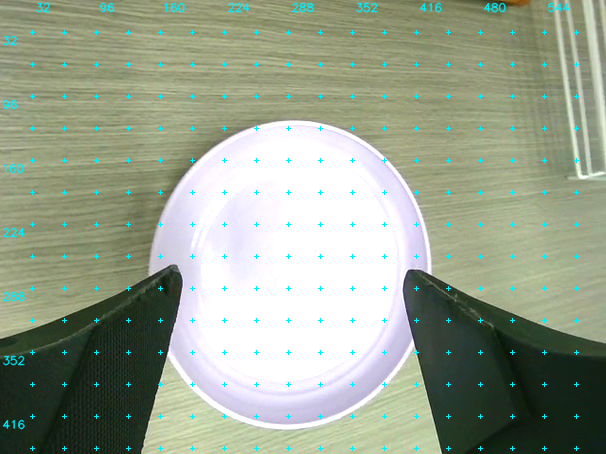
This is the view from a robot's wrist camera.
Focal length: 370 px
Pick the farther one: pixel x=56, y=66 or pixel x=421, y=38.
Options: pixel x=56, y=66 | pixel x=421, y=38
pixel x=421, y=38
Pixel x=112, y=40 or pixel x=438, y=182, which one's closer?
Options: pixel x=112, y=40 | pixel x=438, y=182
pixel x=112, y=40
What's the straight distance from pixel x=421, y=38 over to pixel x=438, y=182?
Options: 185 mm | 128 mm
128 mm
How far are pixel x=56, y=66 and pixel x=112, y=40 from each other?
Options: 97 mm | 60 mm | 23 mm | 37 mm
37 mm
